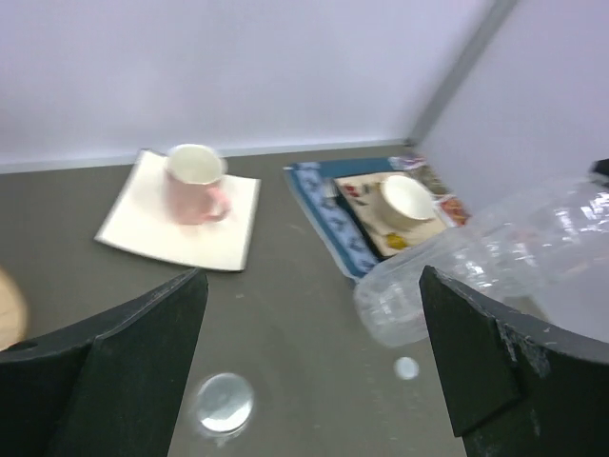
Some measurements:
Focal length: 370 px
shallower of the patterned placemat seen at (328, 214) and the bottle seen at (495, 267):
bottle
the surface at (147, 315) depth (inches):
3.9
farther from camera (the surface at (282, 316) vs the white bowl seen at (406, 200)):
white bowl seen at (406, 200)
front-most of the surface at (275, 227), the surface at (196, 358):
surface at (196, 358)
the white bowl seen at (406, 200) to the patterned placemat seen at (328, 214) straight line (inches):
6.7
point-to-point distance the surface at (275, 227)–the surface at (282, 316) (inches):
6.8
